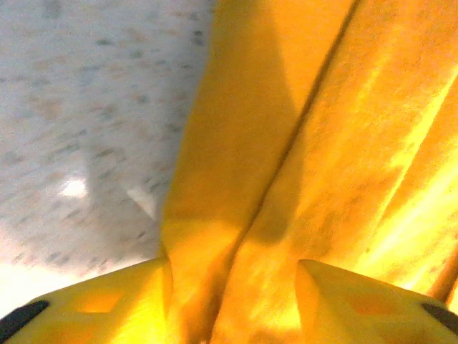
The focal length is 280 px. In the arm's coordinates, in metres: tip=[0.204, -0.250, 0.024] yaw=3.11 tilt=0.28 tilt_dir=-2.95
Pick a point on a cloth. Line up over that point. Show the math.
Cloth: at (318, 154)
Spot straight below the gripper: (226, 256)
Gap right in the picture ~ 0.031 m
Gap up in the picture ~ 0.037 m
Picture right, in the arm's axes = (cos(yaw), sin(yaw)) = (cos(3.11), sin(3.11)) = (-1.000, 0.032)
Picture up, in the arm's axes = (-sin(yaw), cos(yaw)) = (-0.032, -1.000)
Move = gap right * picture right + gap up * picture up = 0.031 * (-1.000, 0.032) + 0.037 * (-0.032, -1.000) = (-0.032, -0.036) m
New position = tip + move = (0.204, -0.250) + (-0.032, -0.036) = (0.172, -0.286) m
Distance to move = sqrt((-0.032)**2 + (-0.036)**2) = 0.048 m
Lined up before moving (within 0.02 m)? 0.048 >= 0.02, so no
